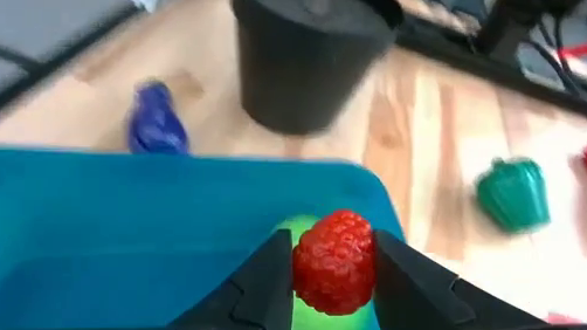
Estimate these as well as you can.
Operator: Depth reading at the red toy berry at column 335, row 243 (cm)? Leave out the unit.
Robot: 9.5
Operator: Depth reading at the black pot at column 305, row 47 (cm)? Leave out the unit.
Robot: 22.4
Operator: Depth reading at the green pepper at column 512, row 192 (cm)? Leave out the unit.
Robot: 26.2
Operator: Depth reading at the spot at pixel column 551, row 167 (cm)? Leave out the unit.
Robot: 35.3
